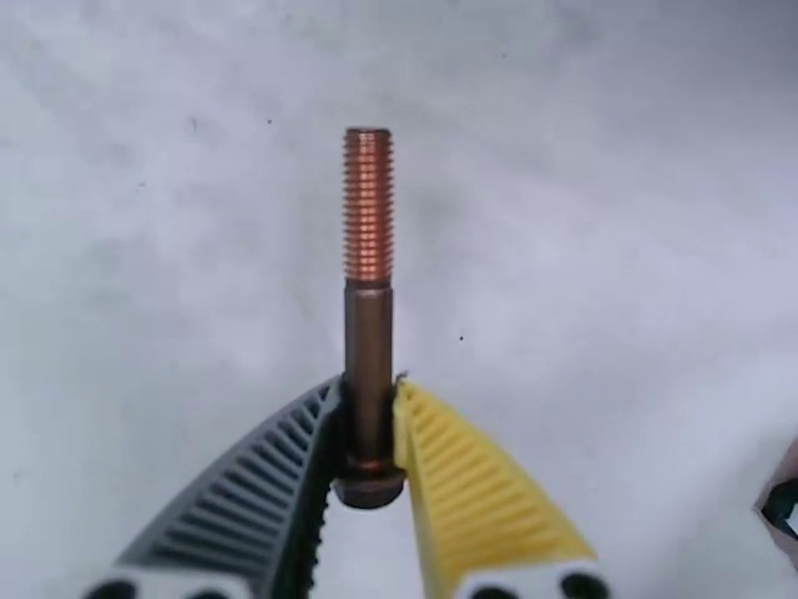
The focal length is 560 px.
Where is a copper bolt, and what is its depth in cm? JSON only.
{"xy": [368, 300], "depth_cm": 10.9}
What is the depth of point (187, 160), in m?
0.147
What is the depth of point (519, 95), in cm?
14.5
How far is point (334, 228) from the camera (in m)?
0.156
